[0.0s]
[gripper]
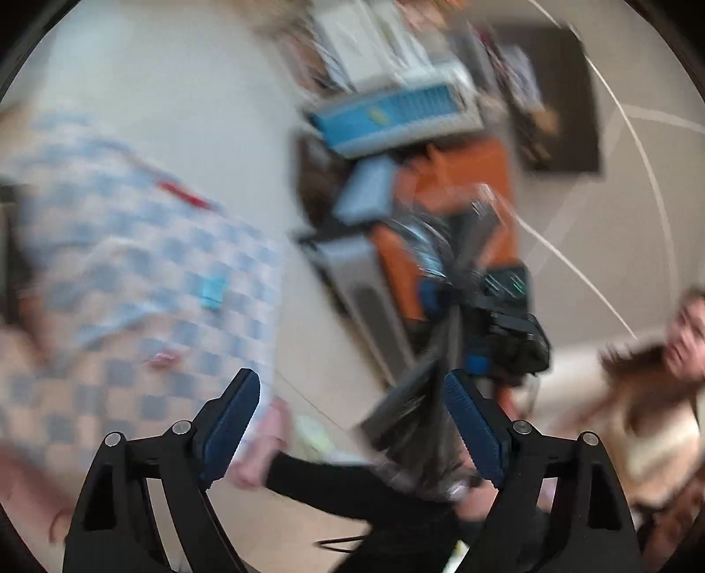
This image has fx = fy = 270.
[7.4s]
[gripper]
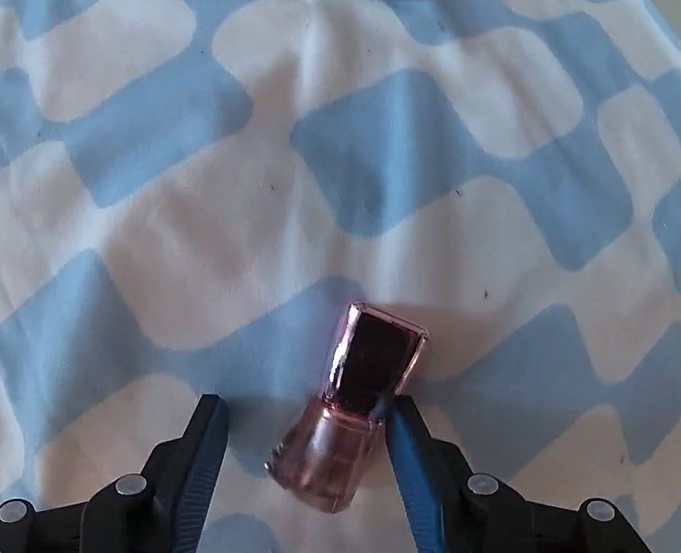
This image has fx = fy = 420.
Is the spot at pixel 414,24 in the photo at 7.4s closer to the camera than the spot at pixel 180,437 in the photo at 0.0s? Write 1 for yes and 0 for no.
0
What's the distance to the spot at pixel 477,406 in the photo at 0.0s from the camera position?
3.3 in
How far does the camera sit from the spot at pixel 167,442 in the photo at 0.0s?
2.4 in
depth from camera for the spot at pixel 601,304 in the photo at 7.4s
6.5 in
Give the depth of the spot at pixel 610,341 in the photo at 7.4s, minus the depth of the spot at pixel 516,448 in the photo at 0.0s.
3.8 in
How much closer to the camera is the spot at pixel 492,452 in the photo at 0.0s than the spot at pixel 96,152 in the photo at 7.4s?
3.1 in
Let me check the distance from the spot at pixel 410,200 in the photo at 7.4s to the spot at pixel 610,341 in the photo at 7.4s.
4.4 in
